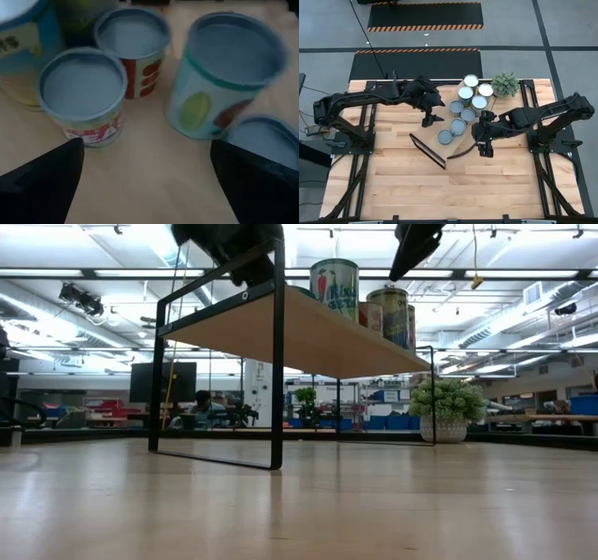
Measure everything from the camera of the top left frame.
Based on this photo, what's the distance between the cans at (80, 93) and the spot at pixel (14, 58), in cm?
about 4.9 cm

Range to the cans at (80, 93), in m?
about 0.134 m

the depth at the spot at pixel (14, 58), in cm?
about 12.9 cm

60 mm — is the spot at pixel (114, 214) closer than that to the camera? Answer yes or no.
no

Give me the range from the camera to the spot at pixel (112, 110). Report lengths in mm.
about 129 mm

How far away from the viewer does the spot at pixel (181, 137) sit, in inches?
about 7.2 in

